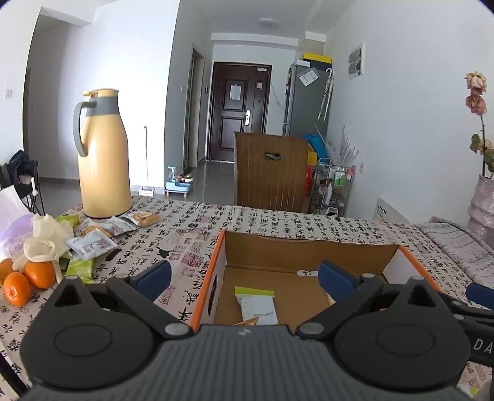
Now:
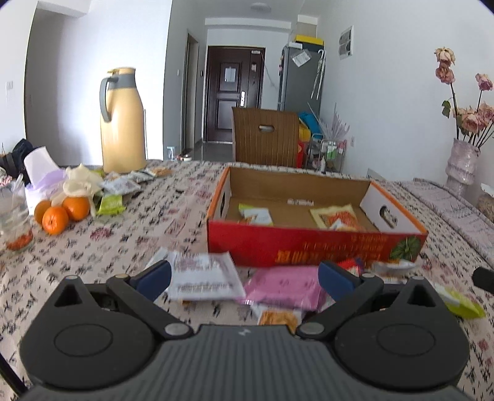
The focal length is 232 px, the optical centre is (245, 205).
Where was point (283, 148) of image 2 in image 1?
[289, 179]
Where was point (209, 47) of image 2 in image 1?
[215, 63]
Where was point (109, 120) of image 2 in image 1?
[85, 154]
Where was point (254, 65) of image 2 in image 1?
[260, 83]
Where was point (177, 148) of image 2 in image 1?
[179, 167]
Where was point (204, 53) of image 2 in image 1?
[210, 69]
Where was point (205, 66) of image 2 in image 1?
[210, 82]
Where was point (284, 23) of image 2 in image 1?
[292, 40]
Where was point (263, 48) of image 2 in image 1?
[269, 66]
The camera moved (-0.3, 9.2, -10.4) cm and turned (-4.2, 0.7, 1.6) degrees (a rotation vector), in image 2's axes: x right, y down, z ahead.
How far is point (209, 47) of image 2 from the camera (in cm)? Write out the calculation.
Same point in image 1: (215, 63)
Lens distortion: too large to triangulate
Depth ≈ 389.0 cm
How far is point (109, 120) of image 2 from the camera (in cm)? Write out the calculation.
Same point in image 1: (85, 154)
Lens distortion: too large to triangulate
Depth ≈ 51.0 cm
